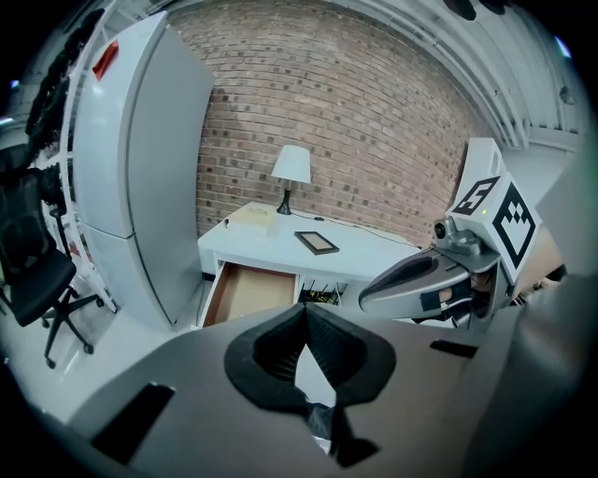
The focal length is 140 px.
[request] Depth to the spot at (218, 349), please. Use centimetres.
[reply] 4.9 cm
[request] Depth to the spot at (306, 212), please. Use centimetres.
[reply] 97.9 cm
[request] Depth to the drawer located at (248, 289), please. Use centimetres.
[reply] 54.2 cm
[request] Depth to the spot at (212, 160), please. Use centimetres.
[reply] 76.5 cm
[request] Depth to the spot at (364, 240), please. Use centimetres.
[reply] 72.1 cm
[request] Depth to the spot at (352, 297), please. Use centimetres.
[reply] 107.7 cm
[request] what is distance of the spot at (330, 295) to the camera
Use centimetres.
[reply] 117.3 cm
